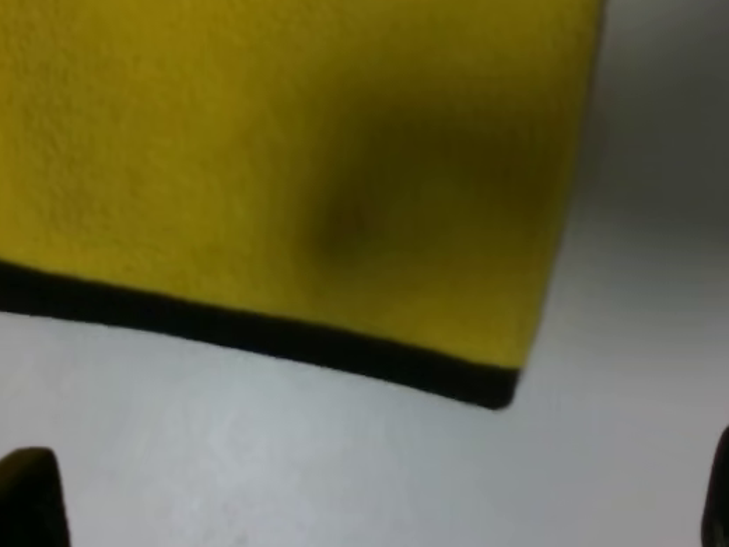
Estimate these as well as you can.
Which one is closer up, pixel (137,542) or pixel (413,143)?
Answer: pixel (413,143)
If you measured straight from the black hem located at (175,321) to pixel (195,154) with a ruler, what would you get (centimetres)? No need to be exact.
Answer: 4
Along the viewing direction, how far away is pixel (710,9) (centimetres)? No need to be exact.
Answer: 17
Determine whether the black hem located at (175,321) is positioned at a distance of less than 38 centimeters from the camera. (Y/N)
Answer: Y
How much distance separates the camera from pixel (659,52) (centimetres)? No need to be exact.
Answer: 17
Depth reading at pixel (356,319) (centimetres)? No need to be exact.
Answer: 19
